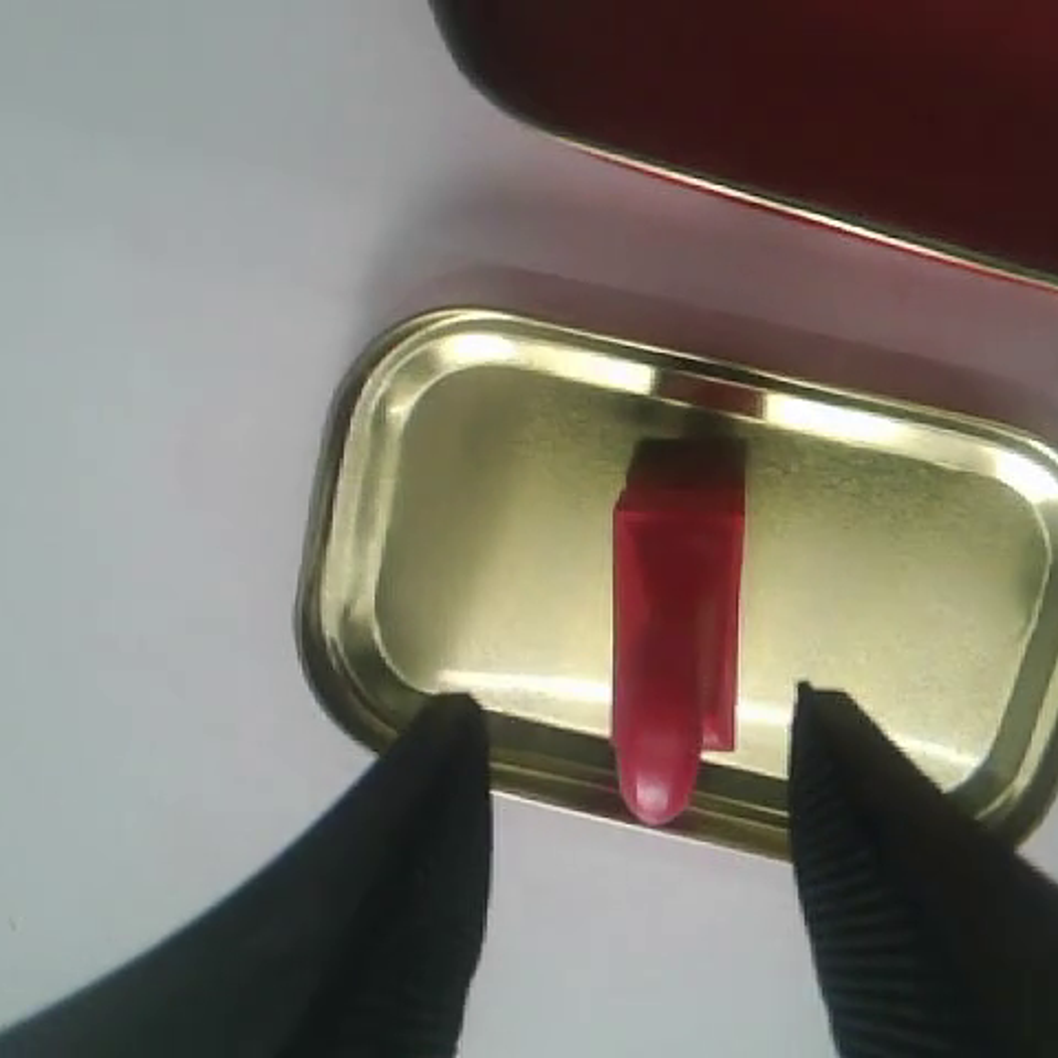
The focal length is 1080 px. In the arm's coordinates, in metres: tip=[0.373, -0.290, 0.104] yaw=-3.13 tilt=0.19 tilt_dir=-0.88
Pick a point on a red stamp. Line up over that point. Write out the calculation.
Red stamp: at (682, 583)
Spot straight below the gripper: (668, 630)
Gap right in the image ~ 0.001 m
Gap up in the image ~ 0.006 m
Image right, in the arm's axes = (cos(yaw), sin(yaw)) = (cos(-3.13), sin(-3.13)) = (-1.000, -0.012)
Image up, in the arm's axes = (-sin(yaw), cos(yaw)) = (0.012, -1.000)
Move = gap right * image right + gap up * image up = 0.001 * (-1.000, -0.012) + 0.006 * (0.012, -1.000) = (-0.001, -0.006) m
New position = tip + move = (0.373, -0.290) + (-0.001, -0.006) = (0.372, -0.296) m
Length of the move = sqrt((-0.001)**2 + (-0.006)**2) = 0.006 m
Lined up before the move (within 0.02 m)? 0.006 < 0.02, so yes
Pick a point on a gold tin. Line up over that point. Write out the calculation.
Gold tin: at (336, 558)
Spot straight below the gripper: (668, 630)
Gap right in the image ~ -0.062 m
Gap up in the image ~ 0.002 m
Image right, in the arm's axes = (cos(yaw), sin(yaw)) = (cos(-3.13), sin(-3.13)) = (-1.000, -0.012)
Image up, in the arm's axes = (-sin(yaw), cos(yaw)) = (0.012, -1.000)
Move = gap right * image right + gap up * image up = -0.062 * (-1.000, -0.012) + 0.002 * (0.012, -1.000) = (0.062, -0.001) m
New position = tip + move = (0.373, -0.290) + (0.062, -0.001) = (0.435, -0.291) m
Length of the move = sqrt(0.062**2 + (-0.001)**2) = 0.062 m
Lined up before the move (within 0.02 m)? 0.062 >= 0.02, so no
